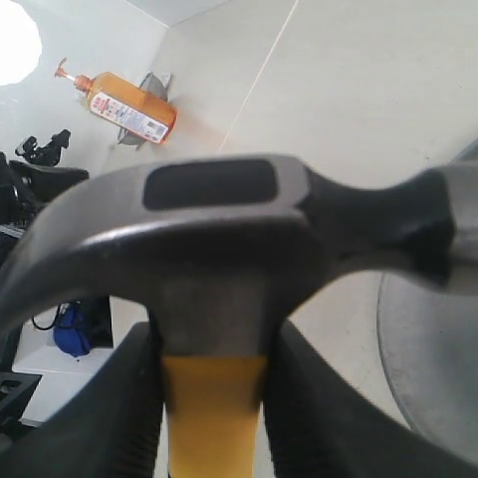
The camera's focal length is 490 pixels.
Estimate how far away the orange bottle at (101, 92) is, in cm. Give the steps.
Actual span ≈ 28.4 cm
Edges: (57, 70), (171, 128)
Apparent span = √((171 − 57)² + (128 − 70)²) = 128 px
Depth = focal length × actual span ÷ apparent span = 490 × 28.4 ÷ 128 = 108.7 cm
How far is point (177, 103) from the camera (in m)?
1.177
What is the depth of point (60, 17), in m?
1.715
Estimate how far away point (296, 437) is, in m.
0.085
